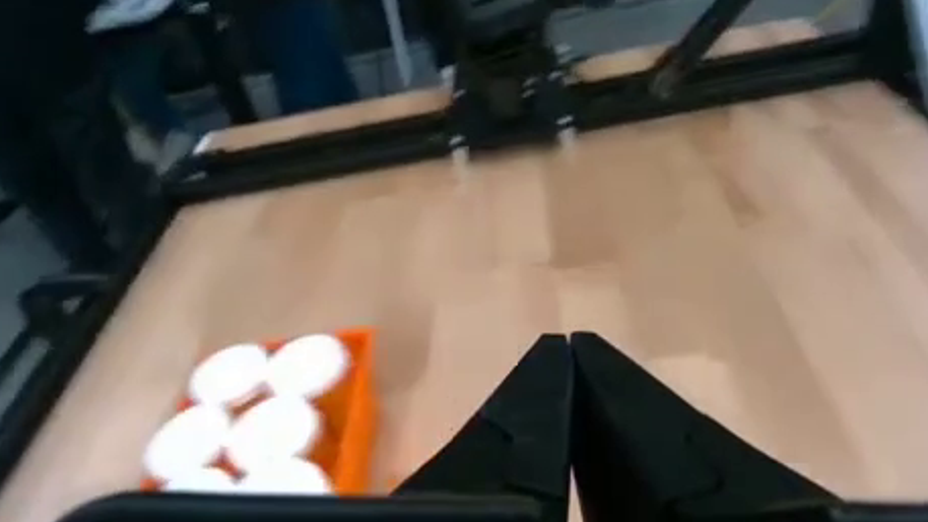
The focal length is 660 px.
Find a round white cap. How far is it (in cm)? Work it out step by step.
Location: (185, 443)
Edge pixels: (145, 463), (230, 420)
Span in the image = sqrt((230 - 145)**2 + (463 - 420)**2) = 95 px
True span ~ 4.7 cm
Distance from the camera = focal length * true span / span in the image = 660 * 4.7 / 95 = 32.7 cm
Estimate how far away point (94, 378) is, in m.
0.497
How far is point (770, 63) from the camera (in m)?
0.645
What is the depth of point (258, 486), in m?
0.314
